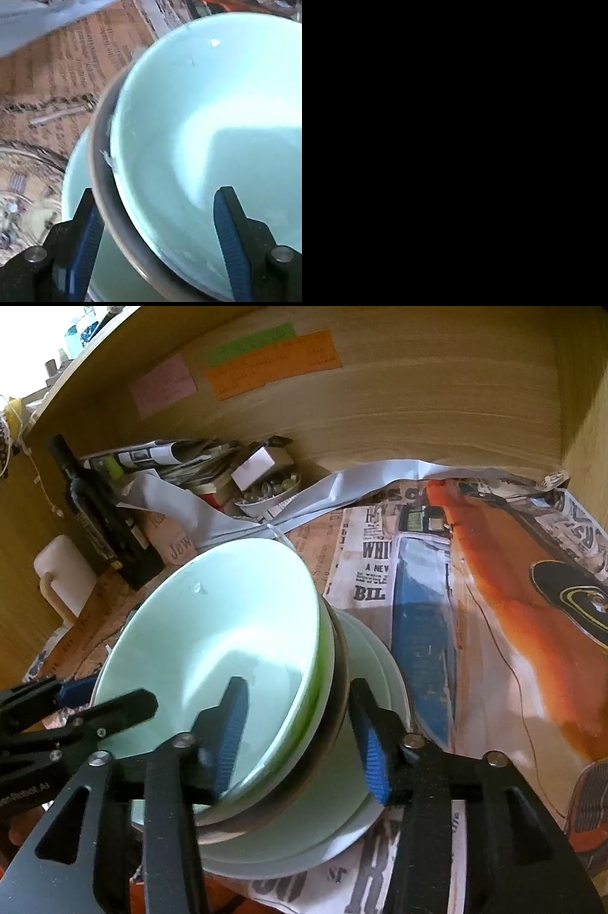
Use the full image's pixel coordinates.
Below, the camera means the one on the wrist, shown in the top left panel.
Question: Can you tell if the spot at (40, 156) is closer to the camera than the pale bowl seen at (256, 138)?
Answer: nope

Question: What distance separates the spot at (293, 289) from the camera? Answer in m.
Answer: It's about 0.064 metres away.

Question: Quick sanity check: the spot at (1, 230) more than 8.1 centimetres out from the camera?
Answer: yep

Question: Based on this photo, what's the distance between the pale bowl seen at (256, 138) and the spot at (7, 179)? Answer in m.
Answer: Best guess: 0.153 metres.

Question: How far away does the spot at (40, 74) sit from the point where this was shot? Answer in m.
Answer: About 0.253 metres from the camera.

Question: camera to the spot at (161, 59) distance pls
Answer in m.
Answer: It's 0.137 metres away.

